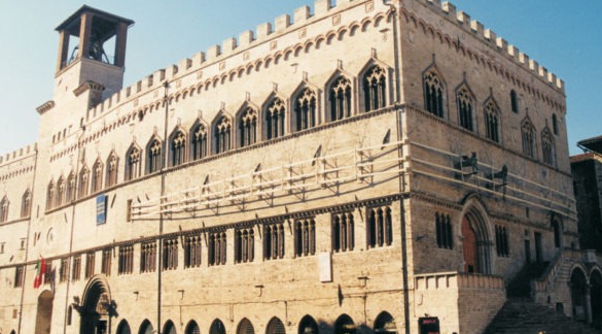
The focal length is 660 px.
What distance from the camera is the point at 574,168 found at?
45466 millimetres

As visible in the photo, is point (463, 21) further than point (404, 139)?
Yes

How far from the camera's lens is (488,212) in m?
28.9

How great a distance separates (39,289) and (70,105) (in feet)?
41.8

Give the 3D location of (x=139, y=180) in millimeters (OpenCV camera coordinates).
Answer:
(-9171, 788, 37435)

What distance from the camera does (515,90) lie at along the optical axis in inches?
1341

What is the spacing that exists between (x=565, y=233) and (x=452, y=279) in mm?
15881

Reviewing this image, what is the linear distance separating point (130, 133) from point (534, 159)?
22870mm

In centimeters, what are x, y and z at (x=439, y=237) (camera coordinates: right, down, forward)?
(551, 279, 2606)

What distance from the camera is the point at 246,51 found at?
3228 cm

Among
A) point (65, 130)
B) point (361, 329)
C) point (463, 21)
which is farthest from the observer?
point (65, 130)

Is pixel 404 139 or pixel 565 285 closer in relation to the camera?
pixel 404 139

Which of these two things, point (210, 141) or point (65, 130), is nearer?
point (210, 141)

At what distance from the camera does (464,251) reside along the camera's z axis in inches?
1091

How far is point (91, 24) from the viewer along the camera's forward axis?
4665 cm

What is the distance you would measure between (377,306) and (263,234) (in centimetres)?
682

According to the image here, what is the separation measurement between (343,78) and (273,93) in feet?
13.3

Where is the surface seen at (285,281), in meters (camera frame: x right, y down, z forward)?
(-0.65, 4.86, 27.94)

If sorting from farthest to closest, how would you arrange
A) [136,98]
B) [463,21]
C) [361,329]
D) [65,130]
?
[65,130] → [136,98] → [463,21] → [361,329]

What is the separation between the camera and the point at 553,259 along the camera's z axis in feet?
103

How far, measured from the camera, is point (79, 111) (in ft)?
148

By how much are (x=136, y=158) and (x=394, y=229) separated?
1912cm

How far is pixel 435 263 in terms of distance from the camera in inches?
1000
